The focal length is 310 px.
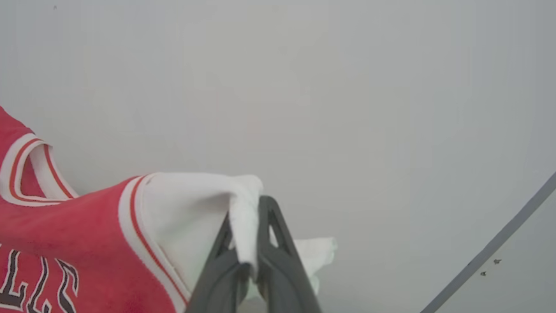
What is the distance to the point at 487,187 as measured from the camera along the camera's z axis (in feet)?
1.646

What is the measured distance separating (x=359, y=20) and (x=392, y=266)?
444 mm

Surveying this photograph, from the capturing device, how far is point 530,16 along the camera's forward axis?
1.258 ft

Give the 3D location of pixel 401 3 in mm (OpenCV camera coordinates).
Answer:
(148, -185, 393)

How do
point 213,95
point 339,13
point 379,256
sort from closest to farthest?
point 339,13 < point 213,95 < point 379,256

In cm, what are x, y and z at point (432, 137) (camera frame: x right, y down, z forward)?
(21.9, -2.7, 47.5)

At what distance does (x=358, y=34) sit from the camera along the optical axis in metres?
0.417

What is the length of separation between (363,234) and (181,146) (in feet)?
1.177

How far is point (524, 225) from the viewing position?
525 mm

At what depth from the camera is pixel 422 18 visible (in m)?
0.399

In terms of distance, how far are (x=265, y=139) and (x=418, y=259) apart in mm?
352

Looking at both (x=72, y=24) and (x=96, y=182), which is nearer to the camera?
(x=72, y=24)

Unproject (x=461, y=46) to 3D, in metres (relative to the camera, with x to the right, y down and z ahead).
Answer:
(0.225, -0.137, 0.410)

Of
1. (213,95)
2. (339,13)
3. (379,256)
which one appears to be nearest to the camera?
(339,13)

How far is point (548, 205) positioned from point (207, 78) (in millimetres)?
546

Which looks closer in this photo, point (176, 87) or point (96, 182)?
point (176, 87)

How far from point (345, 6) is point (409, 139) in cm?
21.0

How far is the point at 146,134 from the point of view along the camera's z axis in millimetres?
540

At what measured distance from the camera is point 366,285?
0.651 meters

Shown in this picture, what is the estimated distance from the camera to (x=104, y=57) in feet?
1.551

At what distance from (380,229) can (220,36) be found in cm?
41.5

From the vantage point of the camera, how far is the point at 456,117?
456mm

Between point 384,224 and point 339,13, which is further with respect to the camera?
point 384,224
